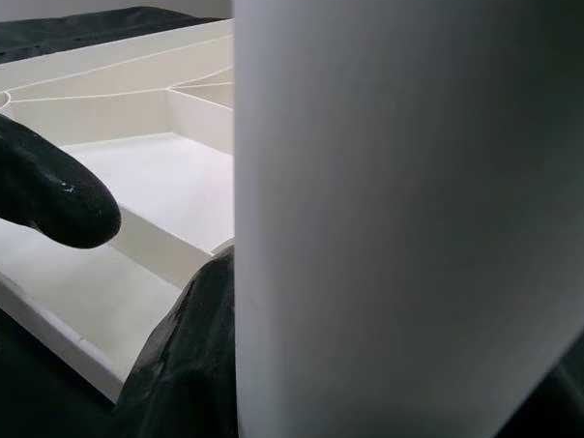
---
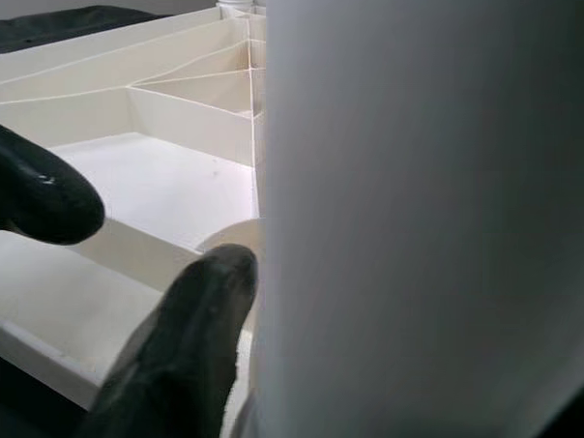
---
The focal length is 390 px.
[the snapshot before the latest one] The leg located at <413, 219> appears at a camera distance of 51 millimetres.
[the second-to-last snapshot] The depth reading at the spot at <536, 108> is 43 millimetres.
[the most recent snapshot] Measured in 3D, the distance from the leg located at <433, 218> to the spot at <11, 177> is 100 millimetres.
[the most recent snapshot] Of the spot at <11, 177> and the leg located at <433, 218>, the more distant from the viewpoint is the spot at <11, 177>.
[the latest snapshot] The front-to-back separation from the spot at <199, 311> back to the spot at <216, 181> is 151 millimetres.
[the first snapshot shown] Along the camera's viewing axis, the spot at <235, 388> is 62 millimetres out.
